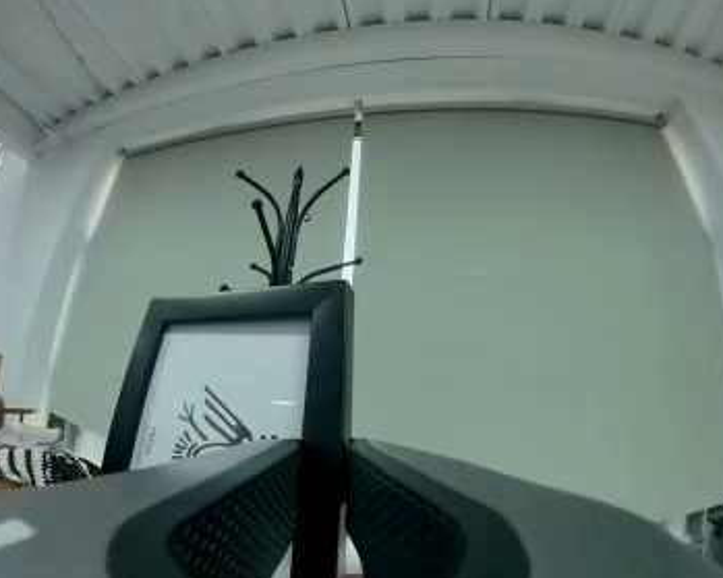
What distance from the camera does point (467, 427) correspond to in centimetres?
100.0

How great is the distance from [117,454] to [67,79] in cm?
276.9

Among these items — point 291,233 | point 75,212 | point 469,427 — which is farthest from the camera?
point 75,212

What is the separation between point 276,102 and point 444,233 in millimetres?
1124

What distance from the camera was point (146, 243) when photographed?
4.799ft

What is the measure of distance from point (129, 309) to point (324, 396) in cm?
170.4

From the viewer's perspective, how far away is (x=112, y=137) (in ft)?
5.440

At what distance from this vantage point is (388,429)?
1.033 m

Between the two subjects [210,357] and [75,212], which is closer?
[210,357]

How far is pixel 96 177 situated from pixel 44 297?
2.862 feet

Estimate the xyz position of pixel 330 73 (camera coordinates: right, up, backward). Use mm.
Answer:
(-136, 1090, -1386)

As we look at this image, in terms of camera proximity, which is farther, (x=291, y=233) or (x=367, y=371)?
(x=367, y=371)

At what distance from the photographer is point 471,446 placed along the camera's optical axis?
0.978 metres

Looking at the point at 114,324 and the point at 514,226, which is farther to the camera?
the point at 114,324

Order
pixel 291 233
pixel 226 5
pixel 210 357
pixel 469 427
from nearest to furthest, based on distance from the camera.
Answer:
pixel 210 357 < pixel 291 233 < pixel 469 427 < pixel 226 5

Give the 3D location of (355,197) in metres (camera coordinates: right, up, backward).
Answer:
(-0.024, 0.401, -1.341)

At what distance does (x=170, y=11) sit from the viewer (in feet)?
3.713

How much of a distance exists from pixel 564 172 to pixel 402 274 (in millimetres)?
876

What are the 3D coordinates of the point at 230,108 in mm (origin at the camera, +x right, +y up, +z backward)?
(-720, 1028, -1522)

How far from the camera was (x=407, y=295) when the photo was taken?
3.853 feet

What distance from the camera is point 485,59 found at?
124.5 cm

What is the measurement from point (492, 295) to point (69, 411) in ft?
7.120

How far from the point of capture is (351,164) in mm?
1401
